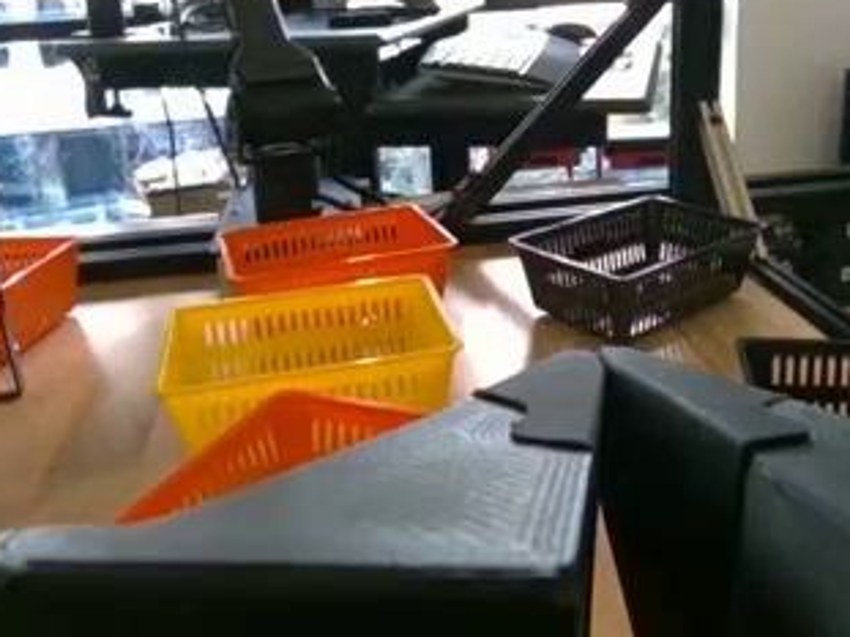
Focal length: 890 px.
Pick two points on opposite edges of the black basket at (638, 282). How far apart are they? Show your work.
Physical size ≈ 16.8 cm
Edges: (534, 300), (754, 234)
Apparent size = √((754 − 534)² + (300 − 234)²) = 230 px
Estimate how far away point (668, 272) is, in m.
0.593
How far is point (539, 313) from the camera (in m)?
0.651
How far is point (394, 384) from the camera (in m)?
0.463
